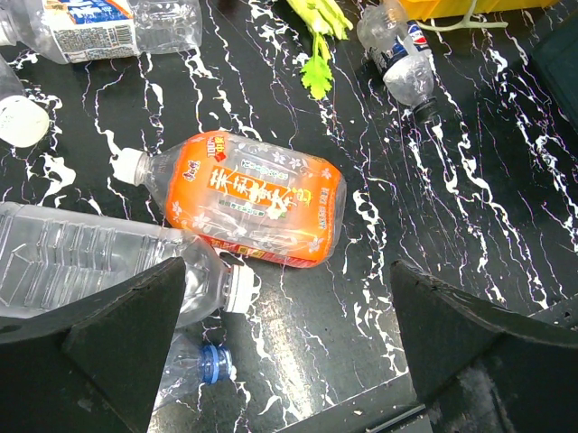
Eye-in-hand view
**Horizontally speaking, is the orange bottle at (264, 200) between the white cap at (24, 122) and the left edge of the image?**
no

**Counting pixel columns from the left edge, does the orange bottle at (264, 200) sit in a lower-numbered column than the white cap at (24, 122)?**
no

**Scanning the photo from top to bottom, do you reach the orange bottle at (264, 200) before the white cap at (24, 122)?**
no

